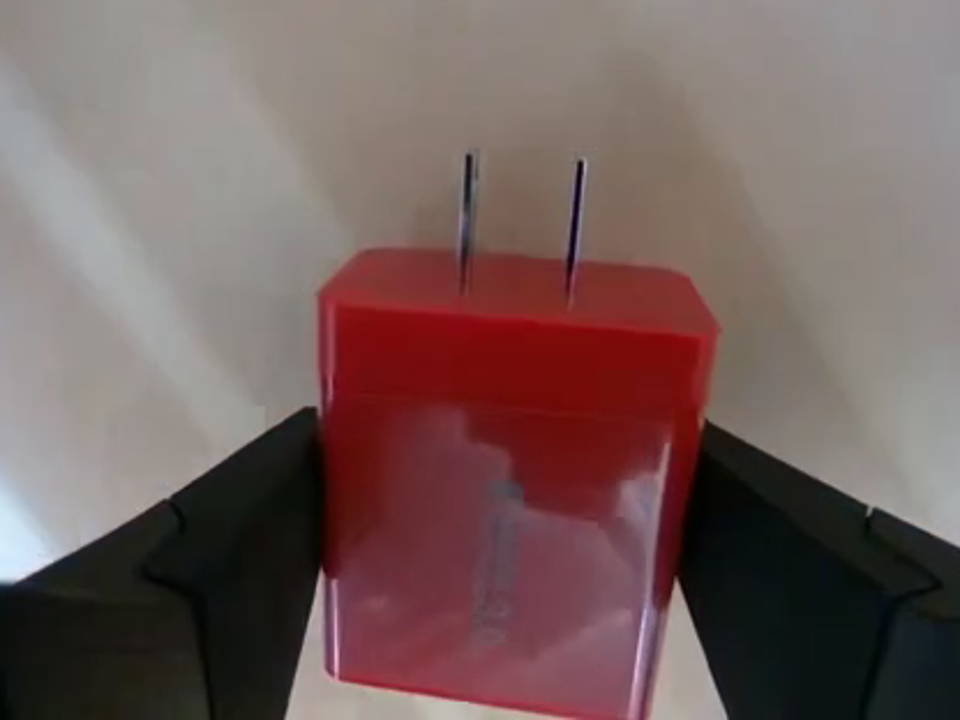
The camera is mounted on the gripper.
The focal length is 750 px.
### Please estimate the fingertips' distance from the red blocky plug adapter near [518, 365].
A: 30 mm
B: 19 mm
A: 30 mm

